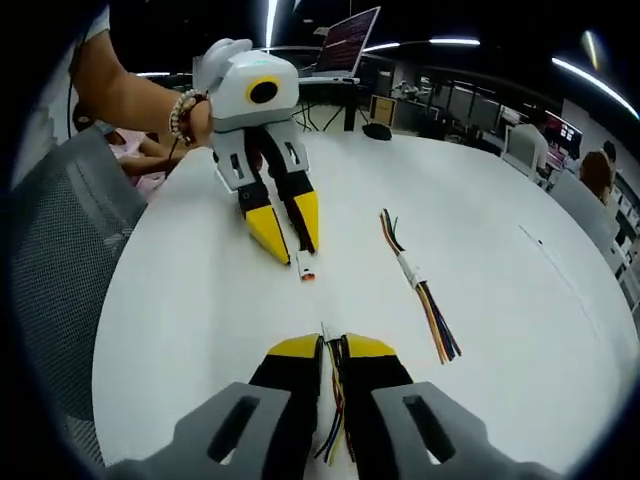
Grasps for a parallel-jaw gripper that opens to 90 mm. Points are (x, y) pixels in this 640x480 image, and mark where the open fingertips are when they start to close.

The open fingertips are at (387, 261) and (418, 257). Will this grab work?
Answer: Yes

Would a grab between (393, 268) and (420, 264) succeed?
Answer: Yes

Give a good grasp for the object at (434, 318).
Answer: [[387, 261], [417, 257]]

